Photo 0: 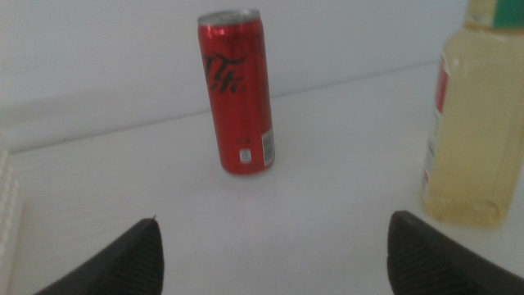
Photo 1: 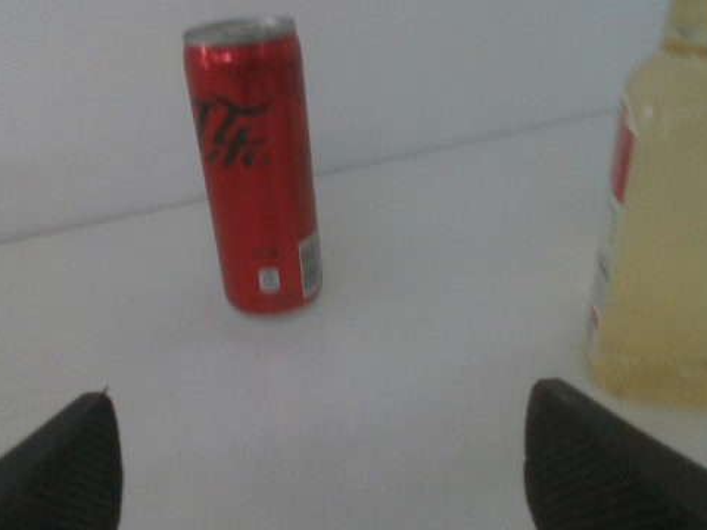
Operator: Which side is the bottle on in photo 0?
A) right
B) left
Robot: A)
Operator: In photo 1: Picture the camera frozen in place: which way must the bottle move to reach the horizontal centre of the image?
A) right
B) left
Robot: B)
